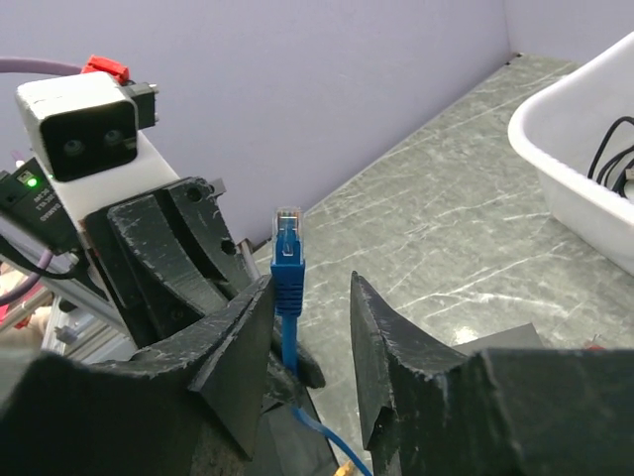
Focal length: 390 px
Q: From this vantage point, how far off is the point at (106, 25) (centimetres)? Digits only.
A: 57.2
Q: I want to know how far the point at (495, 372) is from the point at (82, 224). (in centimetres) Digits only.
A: 19.6
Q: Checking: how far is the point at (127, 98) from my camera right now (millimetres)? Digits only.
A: 176
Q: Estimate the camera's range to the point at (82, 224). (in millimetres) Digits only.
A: 180
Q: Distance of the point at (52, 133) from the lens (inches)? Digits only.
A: 6.4
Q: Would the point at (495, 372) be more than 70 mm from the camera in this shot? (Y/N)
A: N.
